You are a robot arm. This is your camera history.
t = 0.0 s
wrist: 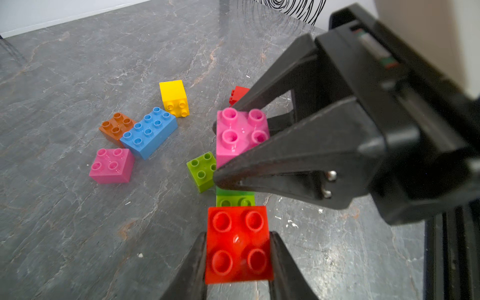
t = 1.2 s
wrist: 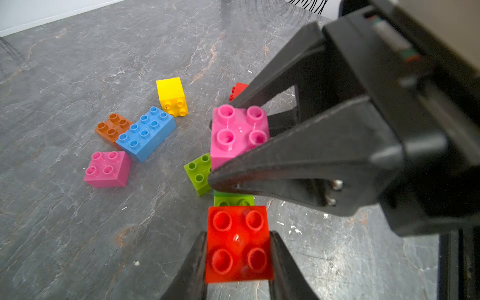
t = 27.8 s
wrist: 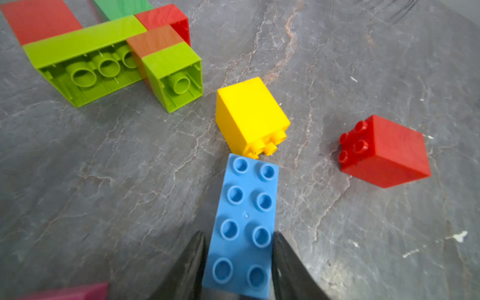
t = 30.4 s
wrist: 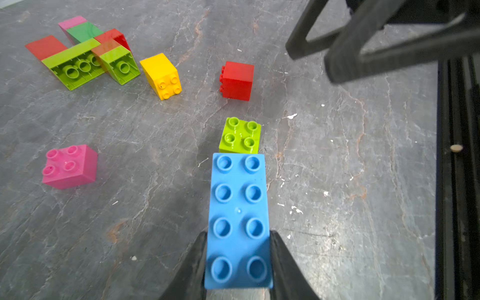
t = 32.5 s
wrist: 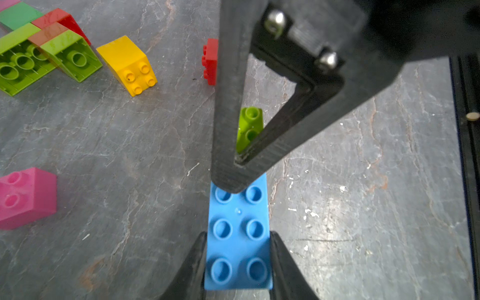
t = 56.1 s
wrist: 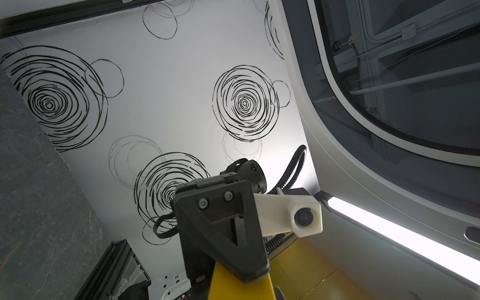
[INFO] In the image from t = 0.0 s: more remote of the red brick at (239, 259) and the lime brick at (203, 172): the lime brick
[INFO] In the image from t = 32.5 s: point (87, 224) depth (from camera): 0.13 m
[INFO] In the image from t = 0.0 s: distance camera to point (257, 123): 0.10 m
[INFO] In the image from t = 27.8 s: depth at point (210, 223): 0.10 m
